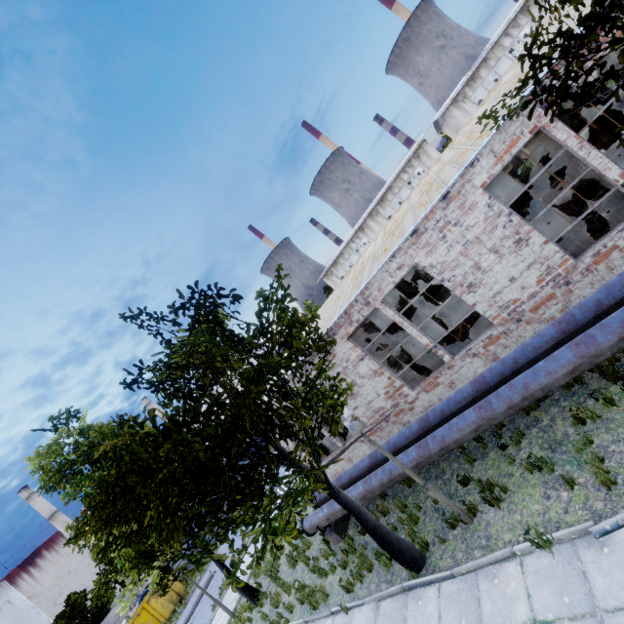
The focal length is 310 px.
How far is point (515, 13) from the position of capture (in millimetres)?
21938

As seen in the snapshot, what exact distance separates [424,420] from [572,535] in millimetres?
4162

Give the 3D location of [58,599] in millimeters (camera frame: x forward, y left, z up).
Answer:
(68625, 55865, -63156)

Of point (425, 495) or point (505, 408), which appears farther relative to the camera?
point (425, 495)

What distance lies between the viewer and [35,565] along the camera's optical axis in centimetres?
7056

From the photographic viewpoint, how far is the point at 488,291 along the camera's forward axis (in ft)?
30.3

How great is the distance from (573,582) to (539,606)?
2.23 feet

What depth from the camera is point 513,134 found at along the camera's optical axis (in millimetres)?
7648

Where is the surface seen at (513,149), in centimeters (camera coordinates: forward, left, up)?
(777, -501, 404)

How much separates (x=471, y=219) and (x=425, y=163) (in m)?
22.5

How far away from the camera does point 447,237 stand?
29.7ft

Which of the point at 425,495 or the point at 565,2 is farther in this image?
the point at 425,495

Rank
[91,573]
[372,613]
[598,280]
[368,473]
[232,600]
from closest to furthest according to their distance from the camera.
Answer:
[372,613] < [598,280] < [368,473] < [232,600] < [91,573]

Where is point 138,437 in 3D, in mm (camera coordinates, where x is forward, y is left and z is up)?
(6168, 3421, -2477)

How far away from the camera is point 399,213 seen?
44.7ft

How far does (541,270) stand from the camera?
8570 mm

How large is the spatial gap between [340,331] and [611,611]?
8525mm

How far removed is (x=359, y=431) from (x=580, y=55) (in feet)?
24.0

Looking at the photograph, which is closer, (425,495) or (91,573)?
(425,495)

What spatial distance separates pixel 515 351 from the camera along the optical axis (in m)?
7.63

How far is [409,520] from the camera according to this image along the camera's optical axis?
8406 millimetres

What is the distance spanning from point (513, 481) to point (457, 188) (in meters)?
7.27

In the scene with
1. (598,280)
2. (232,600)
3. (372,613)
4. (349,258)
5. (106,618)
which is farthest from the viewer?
(349,258)
